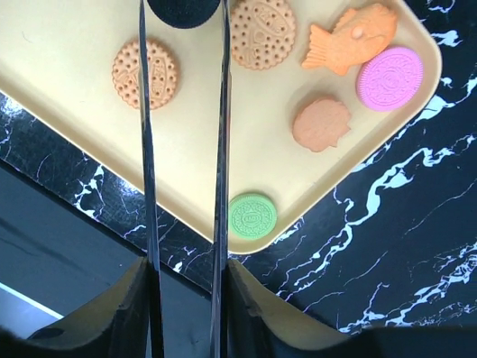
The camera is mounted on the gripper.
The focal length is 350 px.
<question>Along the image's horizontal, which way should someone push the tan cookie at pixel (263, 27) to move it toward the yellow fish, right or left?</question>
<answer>right</answer>
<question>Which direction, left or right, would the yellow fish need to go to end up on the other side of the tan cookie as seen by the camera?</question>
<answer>left</answer>
